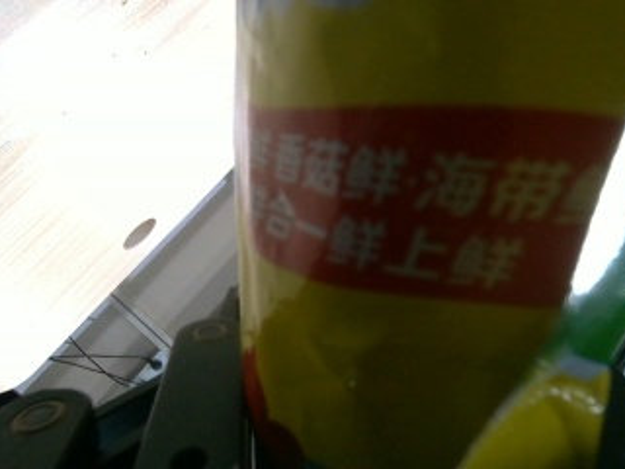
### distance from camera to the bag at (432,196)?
The camera is 50 millimeters from the bag at (432,196).

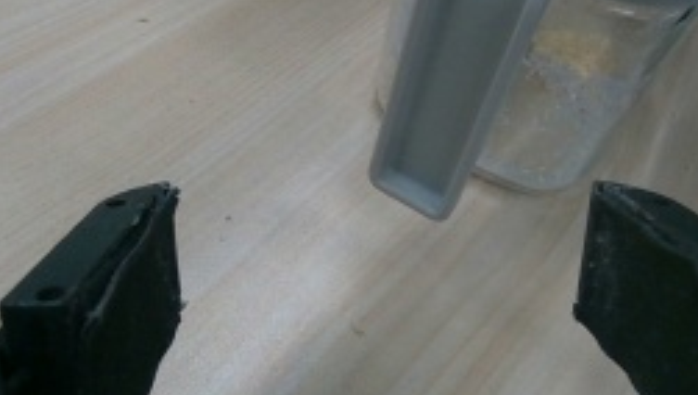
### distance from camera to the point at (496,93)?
The camera is 117 millimeters from the point at (496,93).

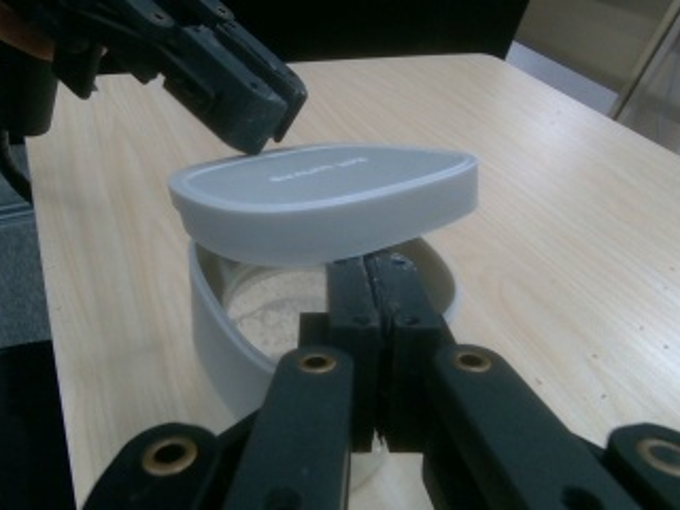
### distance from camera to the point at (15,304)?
The camera is 986 millimeters from the point at (15,304).

